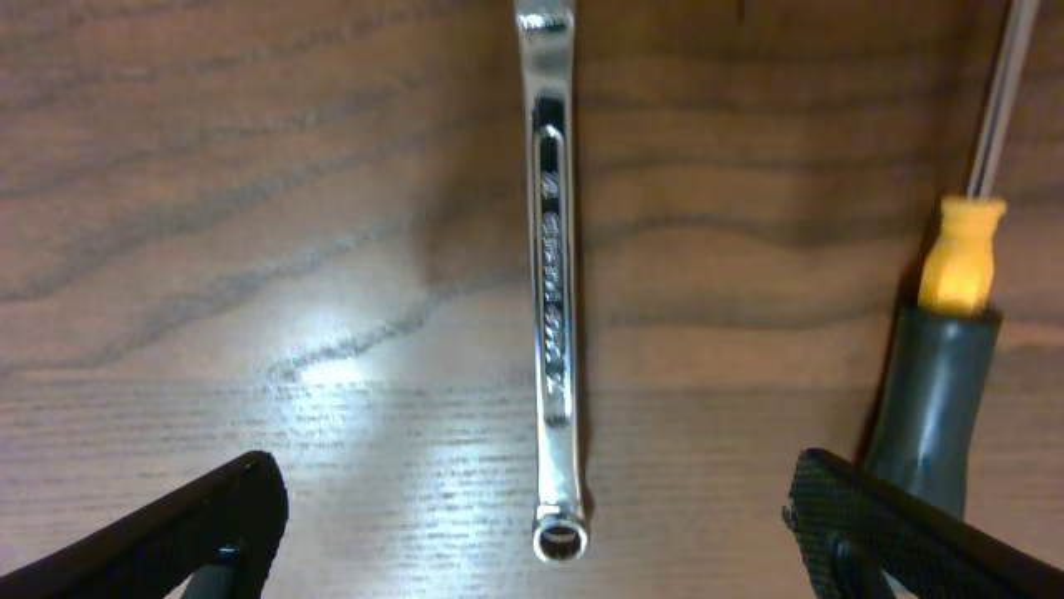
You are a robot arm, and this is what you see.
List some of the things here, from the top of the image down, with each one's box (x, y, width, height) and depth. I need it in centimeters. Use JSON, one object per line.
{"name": "silver metal wrench", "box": [515, 0, 74, 562], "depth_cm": 11.0}
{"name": "black and yellow screwdriver", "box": [863, 0, 176, 517], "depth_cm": 11.6}

